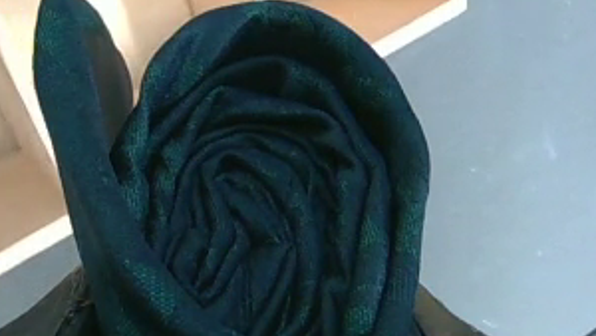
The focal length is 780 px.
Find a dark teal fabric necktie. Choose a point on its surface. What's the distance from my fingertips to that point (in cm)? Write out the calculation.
Where the fingertips would meet: at (243, 270), depth ≈ 14.9 cm
Dark teal fabric necktie: at (249, 203), depth ≈ 11.8 cm
Ahead = object depth − fingertip depth = 11.8 − 14.9 = -3.1 cm
Right of the fingertips ≈ 0.1 cm
Down from the fingertips ≈ -1.4 cm
Distance = √(ahead² + right² + down²) = √((-3.1)² + 0.1² + (-1.4)²) = 3.4 cm
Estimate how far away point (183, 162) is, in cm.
11.7
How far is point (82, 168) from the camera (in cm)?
10.5
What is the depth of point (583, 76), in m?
0.417
